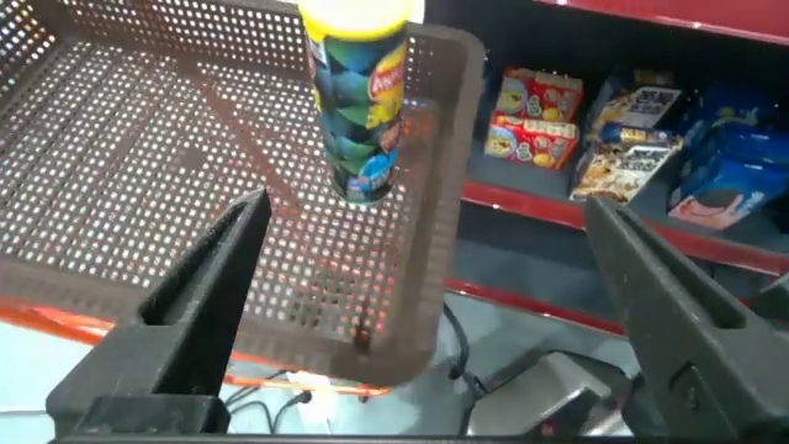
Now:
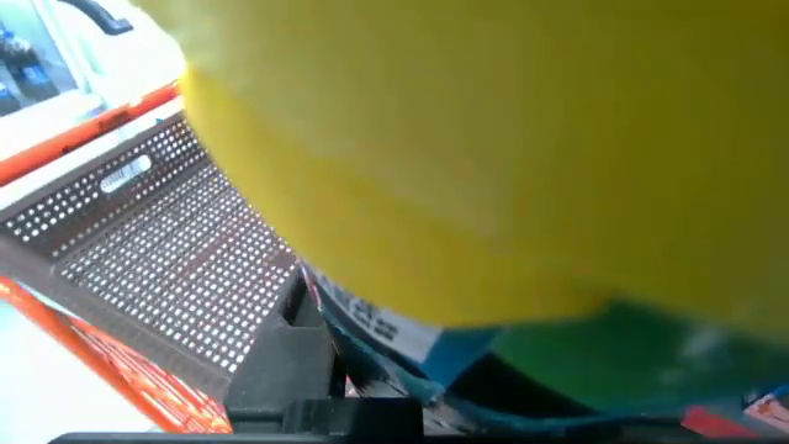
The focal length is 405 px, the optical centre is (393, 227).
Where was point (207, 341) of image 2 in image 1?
[135, 257]
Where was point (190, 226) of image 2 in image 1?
[72, 132]
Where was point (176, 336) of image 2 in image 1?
[98, 259]
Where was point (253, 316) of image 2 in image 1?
[179, 220]
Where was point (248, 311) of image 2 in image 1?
[172, 216]
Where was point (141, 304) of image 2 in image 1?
[42, 233]
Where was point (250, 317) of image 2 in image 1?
[177, 222]
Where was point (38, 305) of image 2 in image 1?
out of view
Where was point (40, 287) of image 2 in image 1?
out of view
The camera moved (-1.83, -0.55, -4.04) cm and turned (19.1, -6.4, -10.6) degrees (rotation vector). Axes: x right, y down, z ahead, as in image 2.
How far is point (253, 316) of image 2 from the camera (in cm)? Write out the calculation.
Match in image 1: (179, 220)
Lens distortion: small
Without the rotation = (179, 220) rotated by (-19.1, 6.4, 10.6) degrees = (220, 320)
Parallax in x = 220 − 253 = -33 px
Pixels from centre = 220 − 393 = -173 px
Depth = (focal length × move right − pixels from centre × move ahead) ÷ parallax = (405 × (-1.83) − (-173) × (-4.04)) ÷ (-33) = (-741.15 − 698.92) ÷ (-33) = -1440.07 ÷ (-33) = 43.6 cm
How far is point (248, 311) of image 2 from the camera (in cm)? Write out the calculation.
Match in image 1: (172, 216)
Lens distortion: small
Without the rotation = (172, 216) rotated by (-19.1, 6.4, 10.6) degrees = (215, 315)
Parallax in x = 215 − 248 = -33 px
Pixels from centre = 215 − 393 = -178 px
Depth = (focal length × move right − pixels from centre × move ahead) ÷ parallax = (405 × (-1.83) − (-178) × (-4.04)) ÷ (-33) = (-741.15 − 719.12) ÷ (-33) = -1460.27 ÷ (-33) = 44.3 cm
